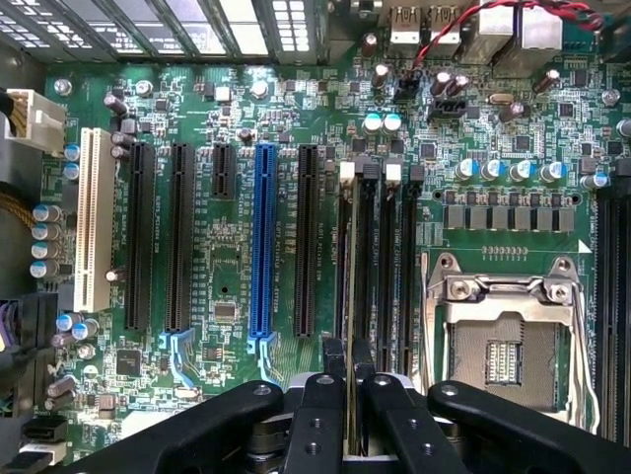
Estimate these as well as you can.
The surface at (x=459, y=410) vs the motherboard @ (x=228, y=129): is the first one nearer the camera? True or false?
True
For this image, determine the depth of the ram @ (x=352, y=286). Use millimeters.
About 182 millimeters from the camera.
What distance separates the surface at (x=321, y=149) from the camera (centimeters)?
About 19.1 centimeters.
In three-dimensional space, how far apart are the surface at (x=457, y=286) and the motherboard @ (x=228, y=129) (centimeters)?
Just about 13.4 centimeters.
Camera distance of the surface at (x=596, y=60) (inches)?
Around 7.4 inches.
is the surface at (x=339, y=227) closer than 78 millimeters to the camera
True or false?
False
